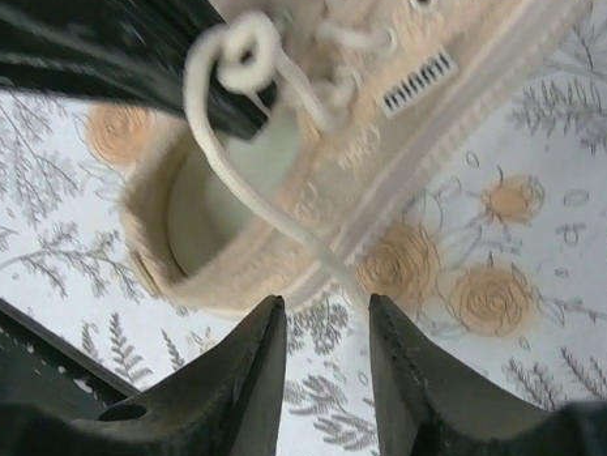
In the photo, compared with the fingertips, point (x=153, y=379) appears lower.
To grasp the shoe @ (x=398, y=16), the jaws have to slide right.
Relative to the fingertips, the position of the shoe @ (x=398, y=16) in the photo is higher.
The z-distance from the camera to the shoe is 16.0 cm.
